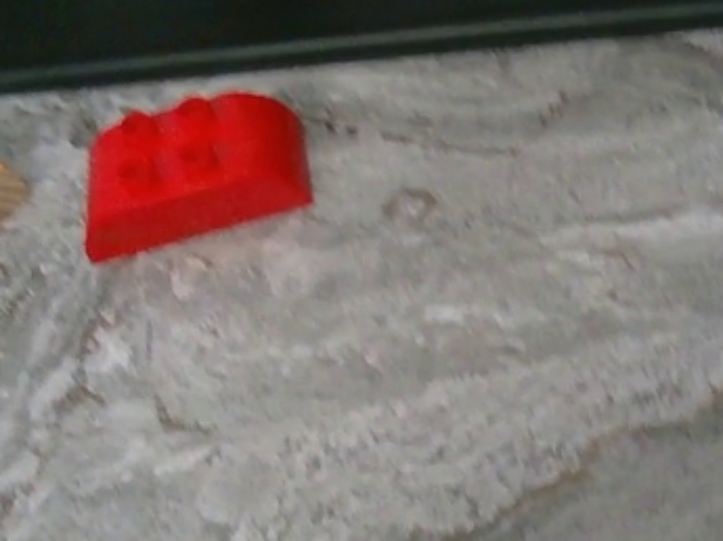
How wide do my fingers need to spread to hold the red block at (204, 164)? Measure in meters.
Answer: 0.034 m
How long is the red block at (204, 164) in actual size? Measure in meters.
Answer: 0.059 m
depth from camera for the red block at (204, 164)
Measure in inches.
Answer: 8.4 in
